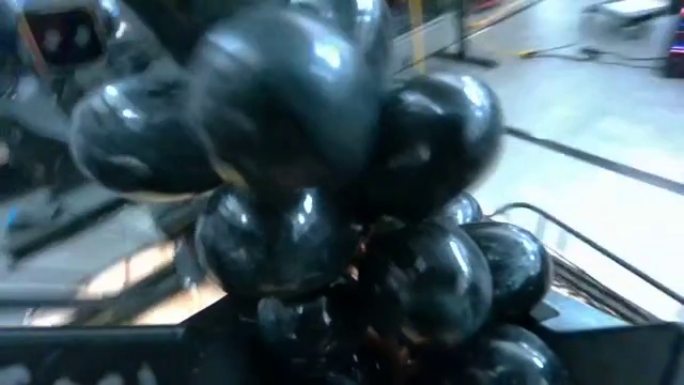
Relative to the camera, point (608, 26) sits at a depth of 114in.
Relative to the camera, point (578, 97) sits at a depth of 89in.
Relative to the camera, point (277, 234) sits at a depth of 3in.
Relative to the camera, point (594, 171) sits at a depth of 68in.
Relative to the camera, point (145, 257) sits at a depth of 27in.
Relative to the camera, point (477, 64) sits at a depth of 121in.
